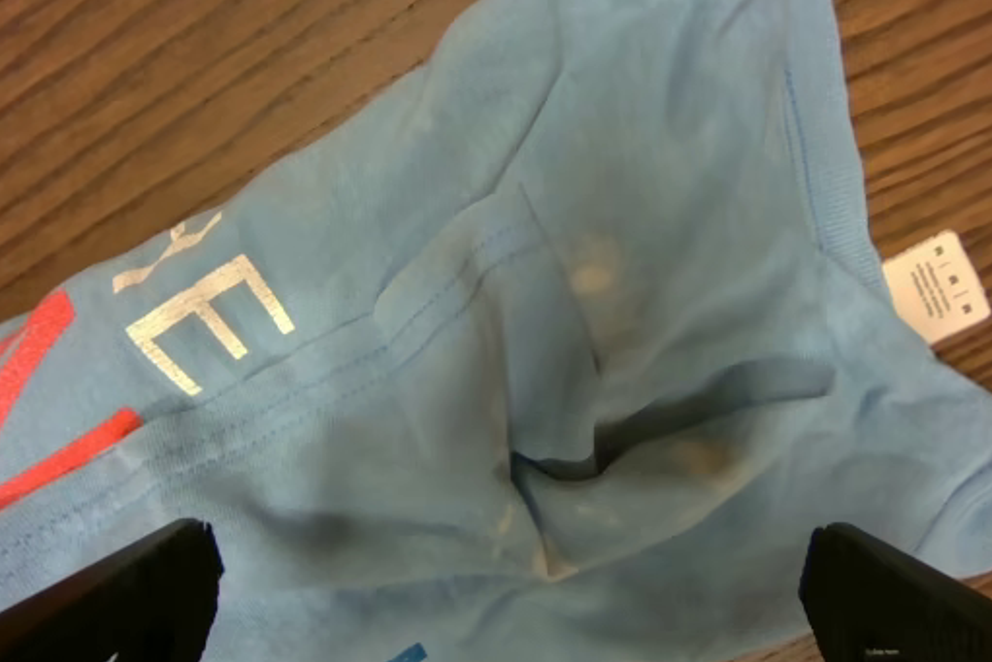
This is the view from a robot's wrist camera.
Project the fingertip-to-white label at column 938, row 288 vector onto the approach axis: how long is it? Report lengths in millimetres. Number only. 88
Determine the left-right offset of the white label at column 938, row 288 from the fingertips. Report lengths in millimetres. Number only. Use signs: + is right. 116
